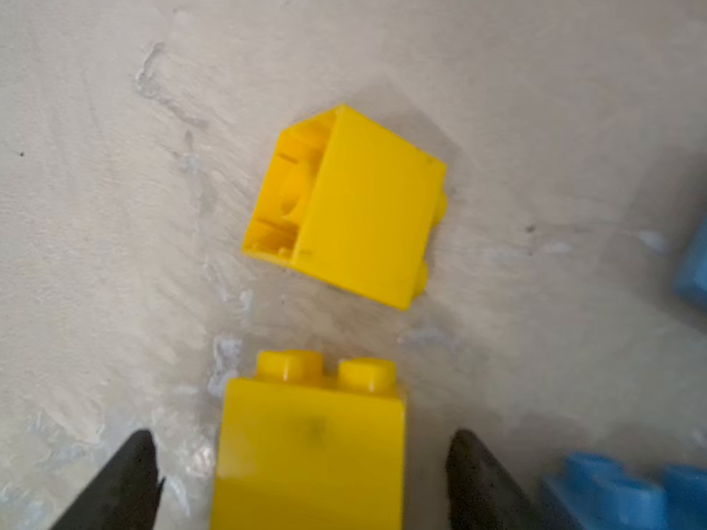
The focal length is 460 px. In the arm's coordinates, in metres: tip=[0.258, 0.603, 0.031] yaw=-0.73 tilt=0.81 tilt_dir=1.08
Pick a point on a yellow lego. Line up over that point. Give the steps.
Yellow lego: pixel (308, 499)
Where the gripper would land: (305, 472)
Error right in the picture ≈ 0.006 m
Error up in the picture ≈ 0.000 m
Picture right, in the arm's axes = (cos(yaw), sin(yaw)) = (cos(-0.73), sin(-0.73)) = (0.745, -0.667)
Picture up, in the arm's axes = (-sin(yaw), cos(yaw)) = (0.667, 0.745)
Move = error right × picture right + error up × picture up = 0.006 × (0.745, -0.667) + 0.000 × (0.667, 0.745) = (0.004, -0.004) m
Goal = tip + move = (0.258, 0.603) + (0.004, -0.004) = (0.262, 0.599) m
Distance to move = √(0.004² + (-0.004)²) = 0.006 m
Lined up already (within 0.02 m)? 0.006 < 0.02, so yes
